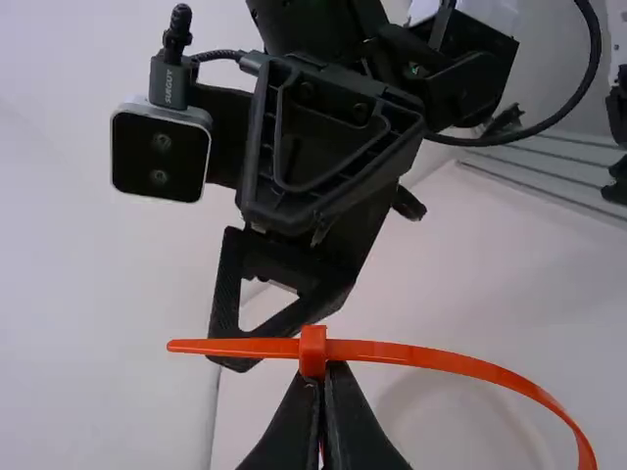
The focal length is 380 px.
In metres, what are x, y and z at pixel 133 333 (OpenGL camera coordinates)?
(-0.322, -0.162, -0.650)

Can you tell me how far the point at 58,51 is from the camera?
0.716m

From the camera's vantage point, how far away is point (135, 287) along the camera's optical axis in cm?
73.8

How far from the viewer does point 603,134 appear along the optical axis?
22.89 inches

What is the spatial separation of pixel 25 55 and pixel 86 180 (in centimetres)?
24.7

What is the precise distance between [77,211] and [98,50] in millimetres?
310

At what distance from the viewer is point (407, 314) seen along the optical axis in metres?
0.585

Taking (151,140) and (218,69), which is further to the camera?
(218,69)

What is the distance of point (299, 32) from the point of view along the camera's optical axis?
0.213 metres

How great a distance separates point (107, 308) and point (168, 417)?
0.672 feet

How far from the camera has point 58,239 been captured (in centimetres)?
63.8

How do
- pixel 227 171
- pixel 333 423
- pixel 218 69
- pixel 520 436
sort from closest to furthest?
pixel 333 423
pixel 227 171
pixel 520 436
pixel 218 69

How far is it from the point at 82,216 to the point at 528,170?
2.687 ft

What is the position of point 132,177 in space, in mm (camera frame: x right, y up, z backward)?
(-86, 28, -173)

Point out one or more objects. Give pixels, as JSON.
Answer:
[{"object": "long strap", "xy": [470, 370]}]

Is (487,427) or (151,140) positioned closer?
(151,140)

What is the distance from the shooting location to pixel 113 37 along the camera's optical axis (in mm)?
720

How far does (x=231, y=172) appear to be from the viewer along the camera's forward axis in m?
0.194
